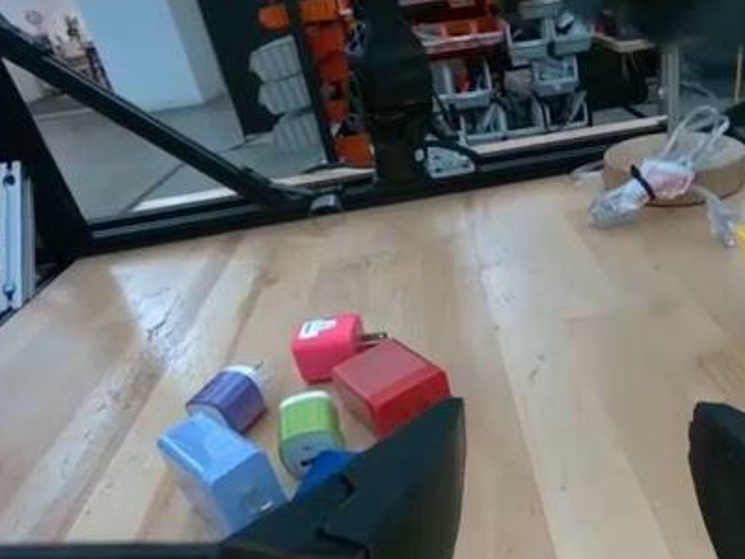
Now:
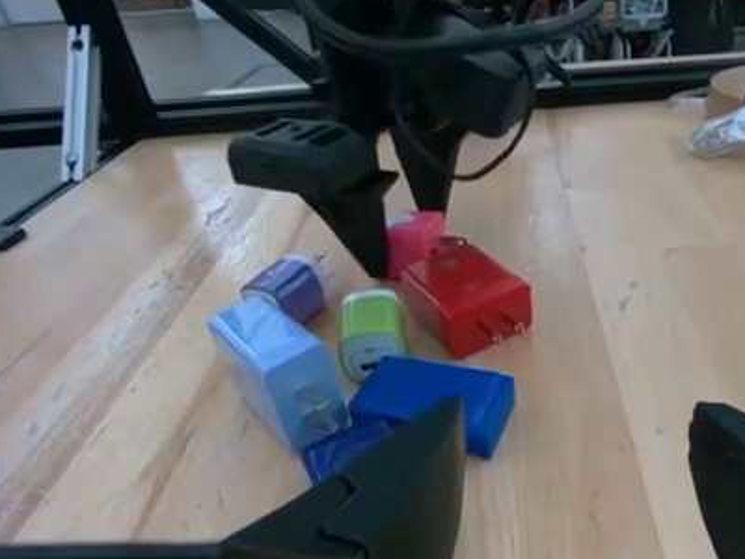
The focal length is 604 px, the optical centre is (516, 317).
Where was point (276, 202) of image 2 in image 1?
[214, 311]
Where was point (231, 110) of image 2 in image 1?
[162, 224]
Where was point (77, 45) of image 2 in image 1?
[8, 180]
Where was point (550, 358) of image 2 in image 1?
[469, 434]
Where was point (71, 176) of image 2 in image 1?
[10, 305]
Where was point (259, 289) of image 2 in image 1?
[203, 403]
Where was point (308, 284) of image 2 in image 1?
[248, 392]
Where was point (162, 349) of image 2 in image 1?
[115, 468]
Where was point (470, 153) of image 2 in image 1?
[392, 244]
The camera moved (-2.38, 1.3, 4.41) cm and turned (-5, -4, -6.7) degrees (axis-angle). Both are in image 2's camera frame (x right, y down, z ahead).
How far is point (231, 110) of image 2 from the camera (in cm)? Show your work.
Match in image 1: (162, 224)
Lens distortion: small
With the camera's turn undone = (162, 224) rotated by (5, 4, 6.7) degrees = (226, 136)
Disparity in y = 136 − 110 = 26 px
Pixels from centre = 136 − 317 = -181 px
Depth = (focal length × move down − pixels from centre × move ahead) ÷ disparity = (604 × 1.3 − (-181) × 4.41) ÷ 26 = (785.2 − (-798.21)) ÷ 26 = 1583.41 ÷ 26 = 60.9 cm
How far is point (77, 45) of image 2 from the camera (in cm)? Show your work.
Match in image 1: (8, 180)
Lens distortion: too large to triangulate
Depth by eye ≈ 54.9 cm
